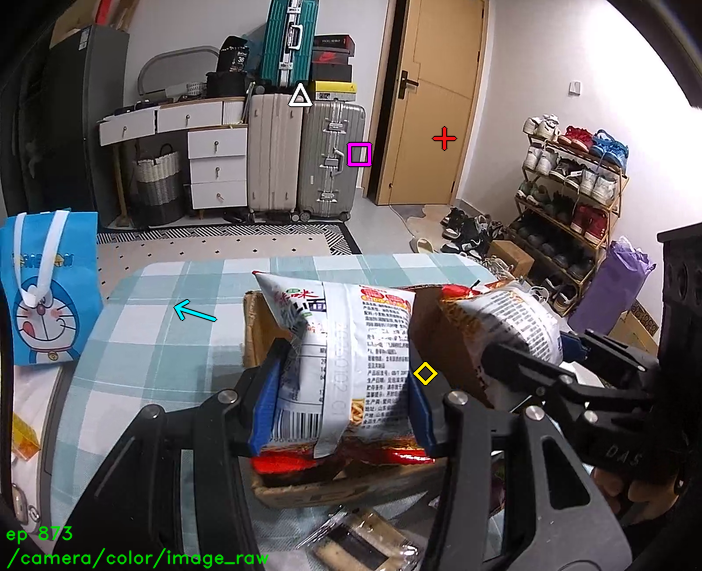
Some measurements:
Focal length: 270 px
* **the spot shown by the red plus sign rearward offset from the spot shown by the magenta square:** 18 in
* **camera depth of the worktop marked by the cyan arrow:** 15 in
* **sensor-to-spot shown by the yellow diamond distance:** 4 in
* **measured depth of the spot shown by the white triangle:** 59 in
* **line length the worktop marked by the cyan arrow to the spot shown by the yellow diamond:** 17 in
